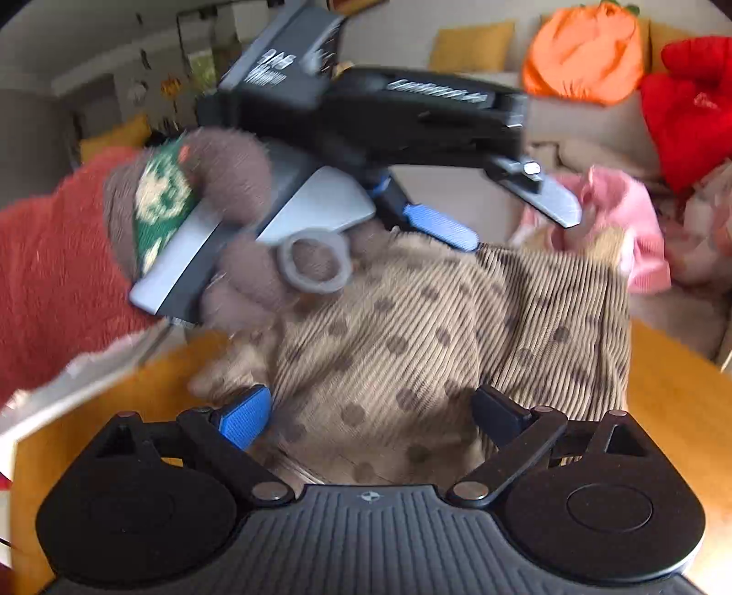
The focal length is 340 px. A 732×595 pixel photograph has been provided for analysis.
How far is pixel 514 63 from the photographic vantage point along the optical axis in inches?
32.31

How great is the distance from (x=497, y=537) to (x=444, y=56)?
4.851ft

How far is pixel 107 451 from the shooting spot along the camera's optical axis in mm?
63

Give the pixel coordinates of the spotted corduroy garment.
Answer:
(412, 330)

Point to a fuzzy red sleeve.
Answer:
(51, 284)

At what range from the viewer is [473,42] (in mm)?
923

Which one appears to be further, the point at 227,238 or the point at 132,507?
the point at 227,238

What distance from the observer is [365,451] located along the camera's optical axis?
0.456 ft

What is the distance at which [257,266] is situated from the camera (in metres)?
0.135

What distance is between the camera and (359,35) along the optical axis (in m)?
1.341

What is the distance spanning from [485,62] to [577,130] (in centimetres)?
52.4

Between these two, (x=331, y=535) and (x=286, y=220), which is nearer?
(x=331, y=535)

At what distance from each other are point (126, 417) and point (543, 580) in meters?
0.104

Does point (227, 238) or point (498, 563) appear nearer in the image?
point (498, 563)

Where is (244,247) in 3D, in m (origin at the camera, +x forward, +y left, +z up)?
(0.136, 0.053, 0.027)

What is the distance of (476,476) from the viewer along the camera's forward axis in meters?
0.061

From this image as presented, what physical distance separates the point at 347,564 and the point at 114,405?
31.6 centimetres

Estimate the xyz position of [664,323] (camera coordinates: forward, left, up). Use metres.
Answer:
(0.316, -0.376, -0.016)

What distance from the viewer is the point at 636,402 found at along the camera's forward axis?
0.194 meters
